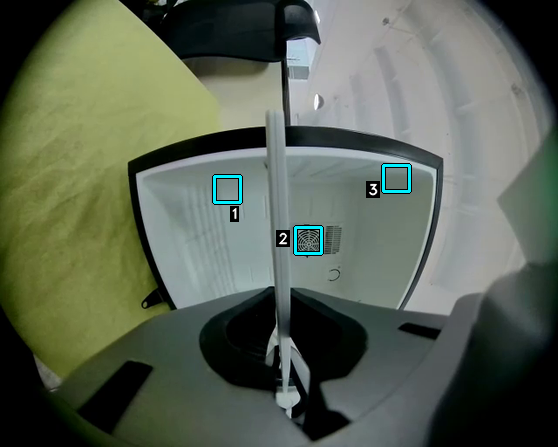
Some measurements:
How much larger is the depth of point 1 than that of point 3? Around 4.1 inches, I think.
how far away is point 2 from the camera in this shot Maybe 14.2 inches.
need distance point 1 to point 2 Just about 9.7 inches.
